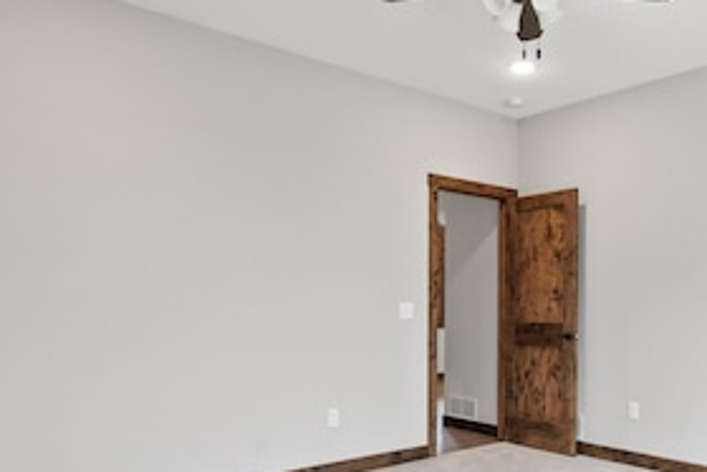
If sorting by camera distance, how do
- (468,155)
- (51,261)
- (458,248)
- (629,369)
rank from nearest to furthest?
(51,261) < (629,369) < (468,155) < (458,248)

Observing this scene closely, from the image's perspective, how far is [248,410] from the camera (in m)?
4.37

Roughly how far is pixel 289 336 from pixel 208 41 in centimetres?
176

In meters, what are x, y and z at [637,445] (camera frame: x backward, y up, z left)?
(-4.49, -1.45, -1.95)

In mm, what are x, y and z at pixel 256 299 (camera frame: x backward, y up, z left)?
(-4465, -395, 538)

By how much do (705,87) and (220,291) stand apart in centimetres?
326

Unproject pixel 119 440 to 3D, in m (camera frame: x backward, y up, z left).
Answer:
(-3.97, -1.08, 1.17)

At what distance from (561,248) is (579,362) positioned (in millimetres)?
866

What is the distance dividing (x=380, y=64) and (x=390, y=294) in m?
1.52

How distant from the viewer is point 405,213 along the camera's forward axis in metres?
5.12

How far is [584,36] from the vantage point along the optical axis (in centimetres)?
399

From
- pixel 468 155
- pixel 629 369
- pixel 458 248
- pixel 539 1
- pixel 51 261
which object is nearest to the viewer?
pixel 539 1

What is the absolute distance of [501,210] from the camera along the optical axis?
577 cm

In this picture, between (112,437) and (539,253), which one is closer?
(112,437)

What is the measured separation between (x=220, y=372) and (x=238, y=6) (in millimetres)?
1999

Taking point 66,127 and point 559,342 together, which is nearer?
point 66,127

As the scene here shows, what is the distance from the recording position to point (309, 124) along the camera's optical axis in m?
4.77

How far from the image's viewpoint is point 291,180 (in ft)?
15.3

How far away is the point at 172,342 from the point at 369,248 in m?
1.42

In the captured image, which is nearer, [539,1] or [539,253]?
[539,1]

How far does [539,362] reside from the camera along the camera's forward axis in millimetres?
5272

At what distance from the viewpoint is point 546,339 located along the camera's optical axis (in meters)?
5.22

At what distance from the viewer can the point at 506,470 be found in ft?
14.9
